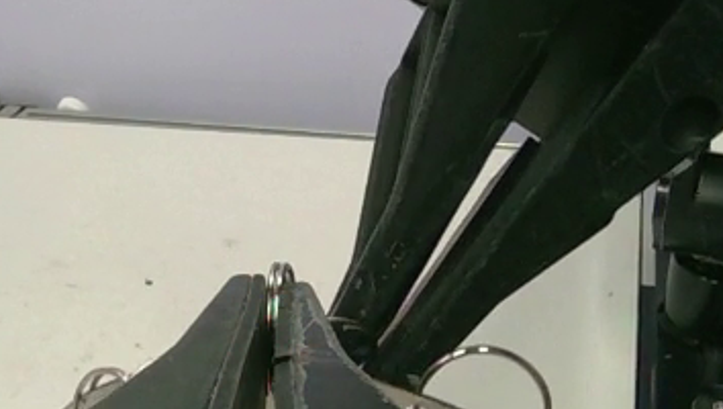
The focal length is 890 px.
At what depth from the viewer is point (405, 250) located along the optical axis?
0.154 m

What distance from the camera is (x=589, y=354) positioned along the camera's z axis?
59.4 centimetres

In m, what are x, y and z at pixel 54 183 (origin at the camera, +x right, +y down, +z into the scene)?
(-0.295, -0.020, 0.831)

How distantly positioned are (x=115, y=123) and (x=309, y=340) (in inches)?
34.55

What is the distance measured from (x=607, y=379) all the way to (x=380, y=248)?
45.7cm

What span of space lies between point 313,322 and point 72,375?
1.747 feet

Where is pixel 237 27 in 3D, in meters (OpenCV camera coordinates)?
(-0.129, -0.183, 0.909)

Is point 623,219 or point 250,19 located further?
point 250,19

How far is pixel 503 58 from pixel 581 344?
0.489m

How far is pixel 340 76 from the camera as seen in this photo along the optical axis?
35.82 inches

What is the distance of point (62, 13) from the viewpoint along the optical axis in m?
0.960

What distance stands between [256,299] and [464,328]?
0.041 metres

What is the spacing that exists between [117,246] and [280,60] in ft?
0.946

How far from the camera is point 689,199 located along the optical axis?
50.8 cm

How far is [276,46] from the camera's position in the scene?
2.984 ft

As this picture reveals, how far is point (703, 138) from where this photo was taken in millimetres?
140

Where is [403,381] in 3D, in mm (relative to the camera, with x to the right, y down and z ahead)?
(7, 32, 161)

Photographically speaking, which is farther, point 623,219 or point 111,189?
point 111,189

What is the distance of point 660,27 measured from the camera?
0.435ft

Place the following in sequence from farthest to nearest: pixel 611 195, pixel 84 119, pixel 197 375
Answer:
pixel 84 119 → pixel 611 195 → pixel 197 375

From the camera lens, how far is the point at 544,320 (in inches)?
24.59

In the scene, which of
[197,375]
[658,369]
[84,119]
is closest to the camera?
[197,375]

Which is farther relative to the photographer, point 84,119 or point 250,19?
point 84,119
